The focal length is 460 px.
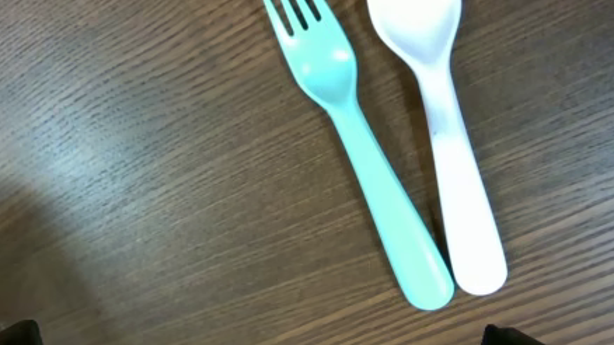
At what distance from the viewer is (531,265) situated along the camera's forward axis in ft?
0.682

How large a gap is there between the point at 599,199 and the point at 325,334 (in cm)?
13.5

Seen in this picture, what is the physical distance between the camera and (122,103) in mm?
203

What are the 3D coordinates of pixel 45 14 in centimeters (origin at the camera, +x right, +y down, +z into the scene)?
(-11.7, -7.0, 19.4)

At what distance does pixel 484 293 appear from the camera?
0.677 feet

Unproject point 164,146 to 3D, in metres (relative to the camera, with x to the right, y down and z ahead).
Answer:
(-0.066, -0.012, 0.207)

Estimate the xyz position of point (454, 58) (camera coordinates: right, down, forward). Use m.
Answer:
(0.058, -0.045, 0.186)

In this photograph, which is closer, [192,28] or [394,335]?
[192,28]

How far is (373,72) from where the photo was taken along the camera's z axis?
190 mm

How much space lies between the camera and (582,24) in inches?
7.04

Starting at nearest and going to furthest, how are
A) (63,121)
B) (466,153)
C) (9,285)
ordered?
1. (466,153)
2. (63,121)
3. (9,285)

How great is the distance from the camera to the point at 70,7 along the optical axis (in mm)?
192

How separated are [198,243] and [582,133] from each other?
17.4 cm

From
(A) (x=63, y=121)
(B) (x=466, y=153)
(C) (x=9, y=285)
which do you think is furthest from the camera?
(C) (x=9, y=285)

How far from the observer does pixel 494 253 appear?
0.200m

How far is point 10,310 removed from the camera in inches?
9.53

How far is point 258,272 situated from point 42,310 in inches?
5.01

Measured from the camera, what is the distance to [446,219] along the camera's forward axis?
19.7 cm

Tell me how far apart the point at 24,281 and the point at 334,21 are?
0.210 meters

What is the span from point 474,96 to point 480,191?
0.128 ft

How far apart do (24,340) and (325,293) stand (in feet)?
0.508

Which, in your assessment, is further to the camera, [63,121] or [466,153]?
[63,121]

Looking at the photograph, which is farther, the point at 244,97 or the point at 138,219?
the point at 138,219
